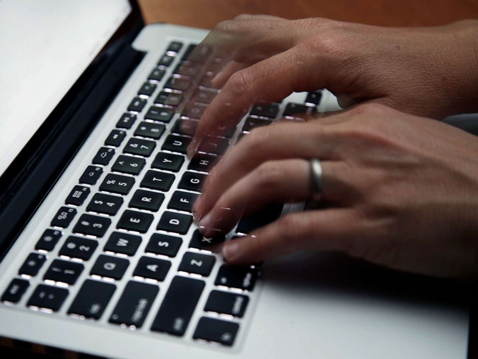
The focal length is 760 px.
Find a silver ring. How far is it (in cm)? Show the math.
Location: (316, 178)
Endpoints: (315, 158), (317, 200)
Size in the image = √((317 - 315)² + (200 - 158)²) = 42 px
Real size ≈ 2.1 cm
Distance = focal length · real size / size in the image = 760 · 2.1 / 42 = 38.0 cm
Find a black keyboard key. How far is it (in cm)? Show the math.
Location: (178, 306)
Endpoints: (164, 331), (192, 279)
Size in the image = √((192 - 164)² + (331 - 279)²) = 59 px
Real size ≈ 2.9 cm
Distance = focal length · real size / size in the image = 760 · 2.9 / 59 = 37.4 cm
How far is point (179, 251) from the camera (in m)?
0.395
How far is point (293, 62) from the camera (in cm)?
44.0
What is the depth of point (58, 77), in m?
0.470
